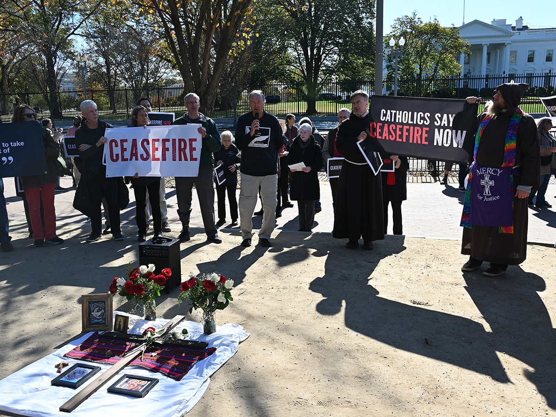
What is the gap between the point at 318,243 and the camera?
23.7 ft

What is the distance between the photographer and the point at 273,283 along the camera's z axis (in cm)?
559

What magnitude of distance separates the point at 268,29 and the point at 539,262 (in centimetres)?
3495

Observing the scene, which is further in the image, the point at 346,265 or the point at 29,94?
the point at 29,94

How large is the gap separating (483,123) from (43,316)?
4883 millimetres

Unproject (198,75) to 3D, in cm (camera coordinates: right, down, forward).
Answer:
(-179, -298, 1118)

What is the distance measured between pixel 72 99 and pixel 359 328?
119 feet

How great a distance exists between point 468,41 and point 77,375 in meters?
72.9

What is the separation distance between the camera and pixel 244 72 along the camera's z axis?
94.0 feet

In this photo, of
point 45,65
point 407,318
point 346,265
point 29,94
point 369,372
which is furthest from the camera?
point 45,65

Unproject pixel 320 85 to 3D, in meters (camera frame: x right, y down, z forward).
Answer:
(3.43, -9.89, 39.98)

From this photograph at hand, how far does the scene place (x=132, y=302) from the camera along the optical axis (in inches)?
188

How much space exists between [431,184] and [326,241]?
6.33 metres

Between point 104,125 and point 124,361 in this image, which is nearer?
point 124,361

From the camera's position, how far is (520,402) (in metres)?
3.22

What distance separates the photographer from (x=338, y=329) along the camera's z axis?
4.37 metres

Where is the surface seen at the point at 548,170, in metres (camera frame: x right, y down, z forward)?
(5.13, -0.72, 9.33)

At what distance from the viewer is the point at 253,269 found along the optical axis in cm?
608

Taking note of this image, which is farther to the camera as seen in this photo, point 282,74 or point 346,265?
point 282,74

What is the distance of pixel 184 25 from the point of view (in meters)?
11.6

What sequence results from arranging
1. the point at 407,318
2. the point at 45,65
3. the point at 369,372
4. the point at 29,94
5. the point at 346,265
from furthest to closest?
the point at 45,65 → the point at 29,94 → the point at 346,265 → the point at 407,318 → the point at 369,372

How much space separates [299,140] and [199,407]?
17.7 feet

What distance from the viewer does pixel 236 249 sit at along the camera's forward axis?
6920mm
